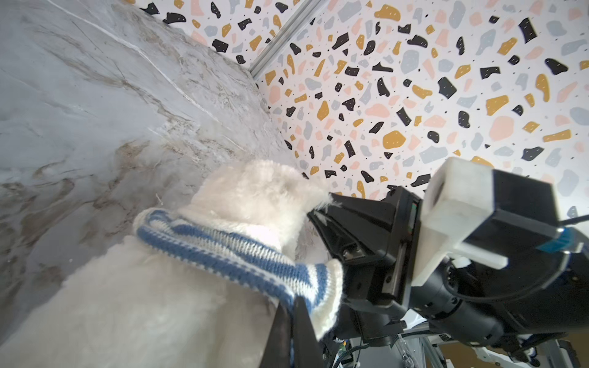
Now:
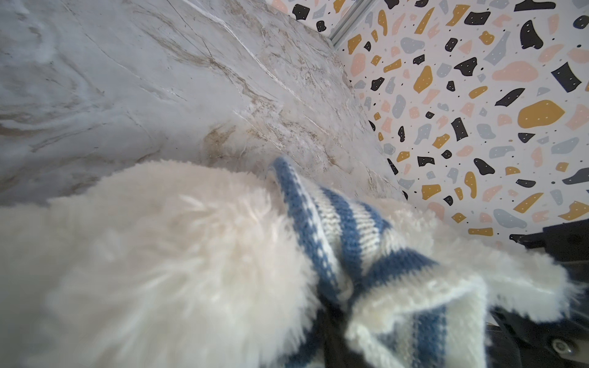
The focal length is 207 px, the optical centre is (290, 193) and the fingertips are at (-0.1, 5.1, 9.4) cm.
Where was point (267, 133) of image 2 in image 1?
[183, 148]
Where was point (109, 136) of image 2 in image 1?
[5, 145]
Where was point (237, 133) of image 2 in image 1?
[151, 147]
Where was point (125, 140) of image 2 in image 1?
[24, 150]
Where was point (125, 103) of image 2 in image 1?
[25, 116]
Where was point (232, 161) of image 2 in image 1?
[145, 171]
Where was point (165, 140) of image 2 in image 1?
[71, 151]
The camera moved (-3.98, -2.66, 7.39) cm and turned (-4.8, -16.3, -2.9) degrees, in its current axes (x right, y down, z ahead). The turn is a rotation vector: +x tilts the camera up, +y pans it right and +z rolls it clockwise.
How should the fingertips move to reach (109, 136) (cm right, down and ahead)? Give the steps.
In image 1: (5, 145)
Lens distortion: small
Without the rotation = (5, 145) rotated by (4.8, 16.3, 2.9) degrees = (129, 132)
Shift in x = 129 - 109 = 20 px
Pixels from centre = 129 - 290 = -161 px
Depth = (focal length * move right - pixels from centre * move ahead) / shift = (207 * (-3.98) - (-161) * 7.39) / 20 = (-823.86 - (-1189.79)) / 20 = 365.93 / 20 = 18.3 cm
Right of the camera ~ -16.0 cm
Down from the camera ~ -4.8 cm
Offset = (right, down, depth) - fingertips = (-16.0, -4.8, 18.3) - (-0.1, 5.1, 9.4) = (-15.9, -9.9, 8.9) cm
Between the fingers? no
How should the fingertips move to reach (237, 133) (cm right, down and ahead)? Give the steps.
In image 1: (151, 147)
Lens distortion: small
Without the rotation = (151, 147) rotated by (4.8, 16.3, 2.9) degrees = (225, 131)
Shift in x = 225 - 237 = -12 px
Pixels from centre = 225 - 290 = -65 px
Depth = (focal length * move right - pixels from centre * move ahead) / shift = (207 * (-3.98) - (-65) * 7.39) / (-12) = (-823.86 - (-480.35)) / (-12) = -343.51 / (-12) = 28.6 cm
Right of the camera ~ -7.4 cm
Down from the camera ~ -7.8 cm
Offset = (right, down, depth) - fingertips = (-7.4, -7.8, 28.6) - (-0.1, 5.1, 9.4) = (-7.3, -12.9, 19.2) cm
Between the fingers? no
